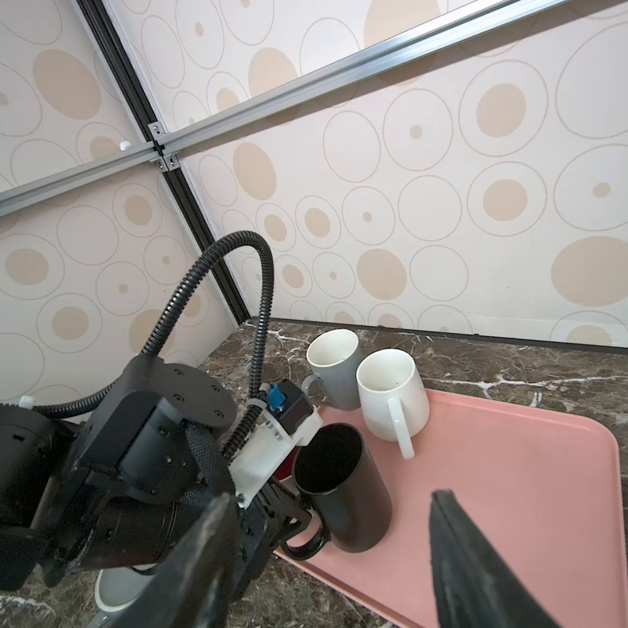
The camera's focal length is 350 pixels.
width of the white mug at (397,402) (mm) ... 87
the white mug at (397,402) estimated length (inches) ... 5.5
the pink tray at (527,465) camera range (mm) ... 403
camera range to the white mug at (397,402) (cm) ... 43.6
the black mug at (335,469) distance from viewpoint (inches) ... 16.1
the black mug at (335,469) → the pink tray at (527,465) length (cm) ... 22.0
